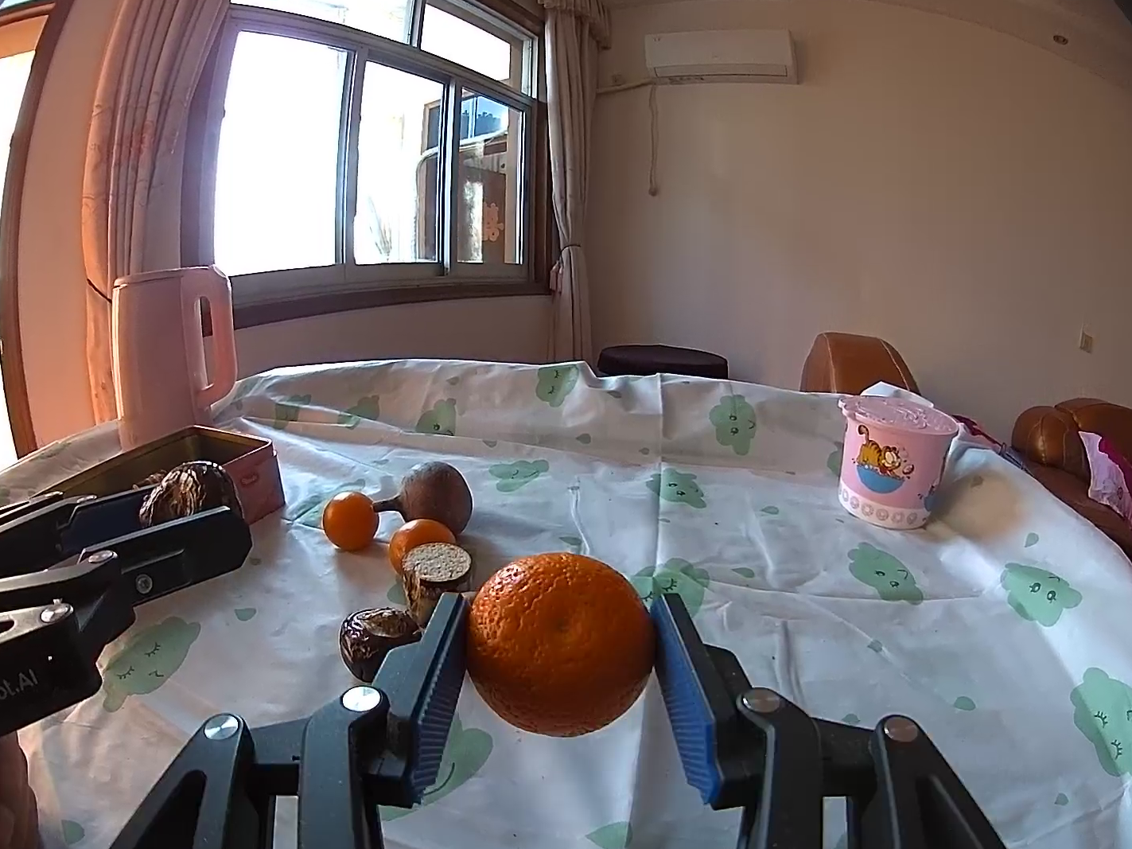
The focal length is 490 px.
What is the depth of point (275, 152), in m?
1.077
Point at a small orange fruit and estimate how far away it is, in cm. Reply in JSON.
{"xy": [350, 521], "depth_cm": 26.8}
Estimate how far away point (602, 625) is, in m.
0.101
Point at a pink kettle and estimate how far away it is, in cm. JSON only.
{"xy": [169, 388], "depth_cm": 43.0}
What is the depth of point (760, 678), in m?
0.184
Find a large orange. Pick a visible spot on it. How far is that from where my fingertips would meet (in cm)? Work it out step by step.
Where the fingertips would meet: pixel (561, 613), depth ≈ 12.9 cm
Large orange: pixel (558, 625), depth ≈ 10.1 cm
Ahead = object depth - fingertip depth = 10.1 - 12.9 = -2.8 cm
Right of the fingertips ≈ -0.1 cm
Down from the fingertips ≈ -0.5 cm
Straight-line distance = √(ahead² + right² + down²) = √((-2.8)² + (-0.1)² + (-0.5)²) = 2.8 cm
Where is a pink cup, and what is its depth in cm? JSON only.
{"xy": [893, 442], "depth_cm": 28.7}
